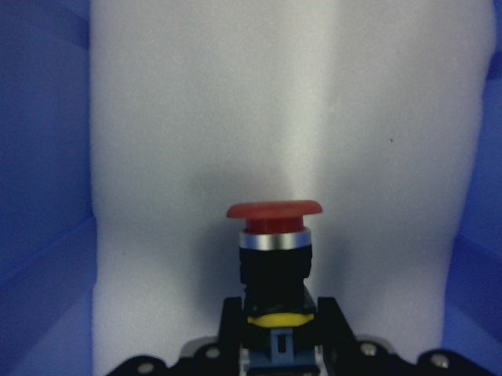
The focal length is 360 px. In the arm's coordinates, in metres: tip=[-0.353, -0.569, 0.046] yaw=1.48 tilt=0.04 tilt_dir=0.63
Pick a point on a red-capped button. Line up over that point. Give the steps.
Red-capped button: at (274, 217)
Where the gripper would land: (280, 321)
Offset right in the picture ≈ -0.004 m
Offset up in the picture ≈ 0.050 m
Picture right, in the arm's axes = (cos(yaw), sin(yaw)) = (cos(1.48), sin(1.48)) = (0.091, 0.996)
Picture up, in the arm's axes = (-sin(yaw), cos(yaw)) = (-0.996, 0.091)
Move = offset right · picture right + offset up · picture up = -0.004 · (0.091, 0.996) + 0.050 · (-0.996, 0.091) = (-0.050, 0.001) m
Target = tip + move = (-0.353, -0.569) + (-0.050, 0.001) = (-0.403, -0.568) m
Length of the move = √((-0.050)² + 0.001²) = 0.050 m
Lined up before moving (within 0.02 m)? 0.050 ≥ 0.02, so no
